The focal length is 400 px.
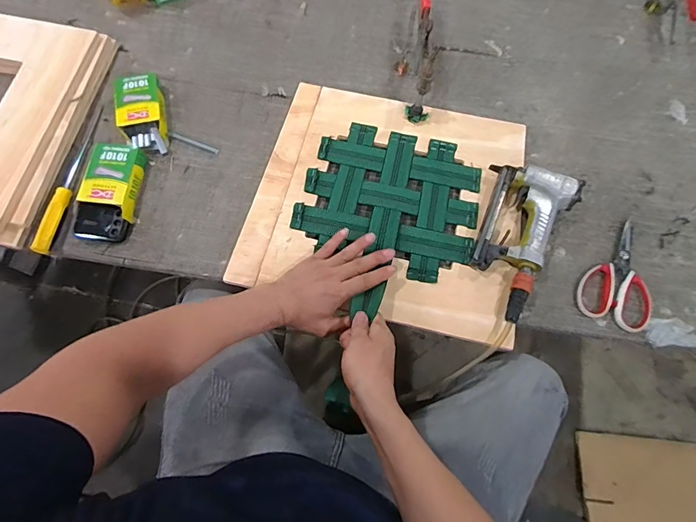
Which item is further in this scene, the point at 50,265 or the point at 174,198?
the point at 50,265

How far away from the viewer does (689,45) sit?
0.825 metres

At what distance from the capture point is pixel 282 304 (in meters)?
0.543

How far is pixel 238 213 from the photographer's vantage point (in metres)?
0.660

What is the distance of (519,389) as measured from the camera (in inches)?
22.91

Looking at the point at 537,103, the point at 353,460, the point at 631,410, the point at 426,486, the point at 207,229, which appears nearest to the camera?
the point at 426,486

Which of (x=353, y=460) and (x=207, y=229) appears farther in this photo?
(x=207, y=229)

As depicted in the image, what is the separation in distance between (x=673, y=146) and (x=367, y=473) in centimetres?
75.4

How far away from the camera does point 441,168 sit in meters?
0.687

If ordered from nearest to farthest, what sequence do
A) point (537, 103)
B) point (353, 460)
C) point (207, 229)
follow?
point (353, 460), point (207, 229), point (537, 103)

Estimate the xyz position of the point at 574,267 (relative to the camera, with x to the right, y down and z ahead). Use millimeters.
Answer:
(355, 10, 645)

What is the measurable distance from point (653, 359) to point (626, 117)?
690 mm

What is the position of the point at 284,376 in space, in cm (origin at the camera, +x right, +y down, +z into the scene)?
(-9.8, 17.8, 61.6)

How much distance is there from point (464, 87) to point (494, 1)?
25.9 centimetres

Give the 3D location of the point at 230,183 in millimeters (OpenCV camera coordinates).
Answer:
(-203, -134, 682)

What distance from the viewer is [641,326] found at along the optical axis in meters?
0.607

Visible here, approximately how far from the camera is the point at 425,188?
673 mm

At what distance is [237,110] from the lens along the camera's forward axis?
0.737 meters

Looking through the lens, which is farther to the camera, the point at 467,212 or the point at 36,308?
the point at 36,308

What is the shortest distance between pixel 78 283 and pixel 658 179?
140.6 cm

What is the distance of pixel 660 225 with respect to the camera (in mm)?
671

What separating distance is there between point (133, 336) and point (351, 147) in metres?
0.468

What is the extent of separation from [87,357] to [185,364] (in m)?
0.099
